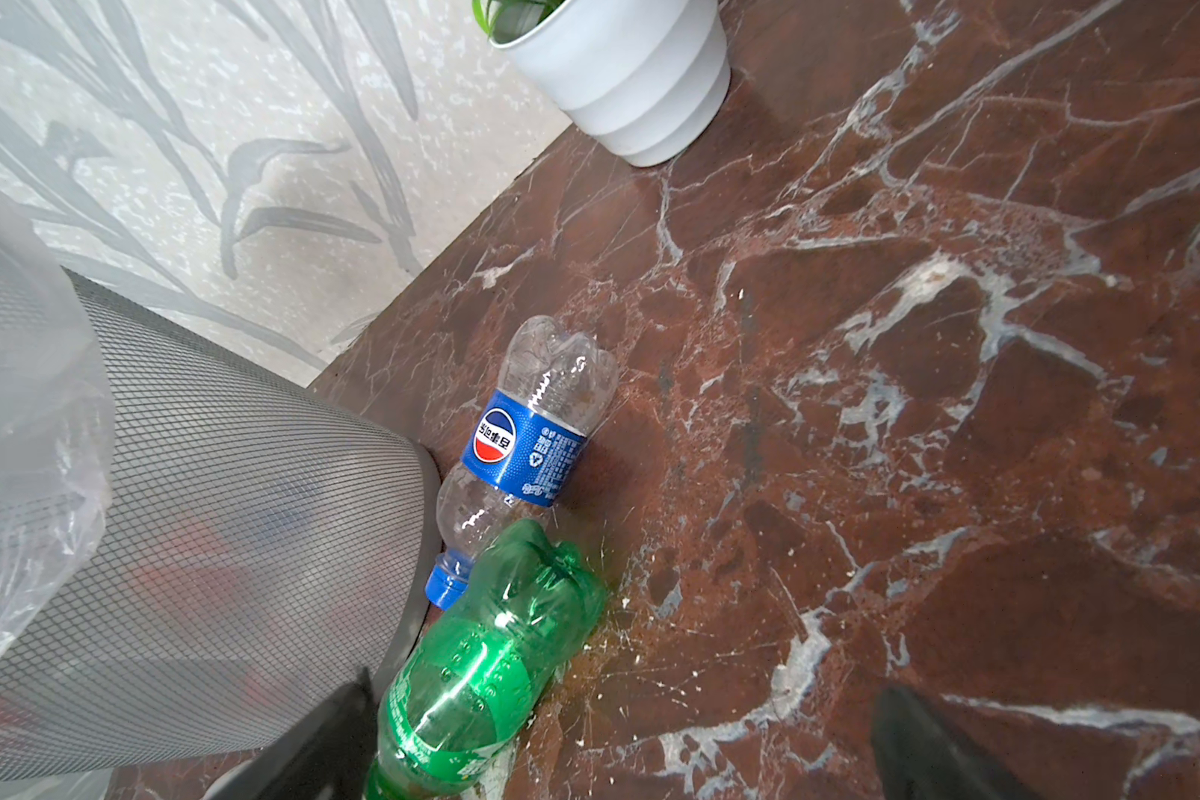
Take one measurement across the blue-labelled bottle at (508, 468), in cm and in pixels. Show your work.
Real size: about 5.4 cm
Edge pixels: (465, 447), (557, 493)
Size in the image = sqrt((557 - 465)^2 + (493 - 447)^2) = 103 px
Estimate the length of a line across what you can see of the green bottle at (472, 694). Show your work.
Real size: about 5.8 cm
Edge pixels: (413, 653), (520, 727)
Size in the image = sqrt((520 - 413)^2 + (727 - 653)^2) = 130 px
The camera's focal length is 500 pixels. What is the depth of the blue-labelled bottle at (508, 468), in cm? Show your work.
Distance from the camera = focal length * real size / size in the image = 500 * 5.4 / 103 = 26.2 cm
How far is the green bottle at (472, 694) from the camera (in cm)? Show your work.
Distance from the camera = focal length * real size / size in the image = 500 * 5.8 / 130 = 22.3 cm
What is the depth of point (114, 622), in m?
0.222
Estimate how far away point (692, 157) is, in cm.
33.3
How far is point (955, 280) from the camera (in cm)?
20.3
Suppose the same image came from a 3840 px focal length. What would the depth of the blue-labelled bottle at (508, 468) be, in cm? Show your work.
Distance from the camera = focal length * real size / size in the image = 3840 * 5.4 / 103 = 201.3 cm
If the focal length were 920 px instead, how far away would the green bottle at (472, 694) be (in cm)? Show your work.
Distance from the camera = focal length * real size / size in the image = 920 * 5.8 / 130 = 41.0 cm
